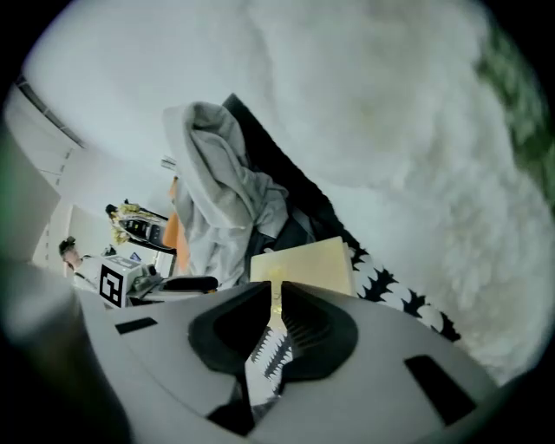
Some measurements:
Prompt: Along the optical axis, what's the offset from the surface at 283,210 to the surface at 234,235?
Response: -2.0 inches.

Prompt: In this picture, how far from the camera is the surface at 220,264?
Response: 11.8 inches.

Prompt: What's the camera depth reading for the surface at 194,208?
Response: 10.6 inches.

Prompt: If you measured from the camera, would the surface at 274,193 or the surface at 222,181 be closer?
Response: The surface at 222,181.

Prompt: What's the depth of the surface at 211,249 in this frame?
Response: 11.8 inches.

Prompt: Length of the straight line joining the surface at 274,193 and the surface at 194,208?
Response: 7.9 inches.

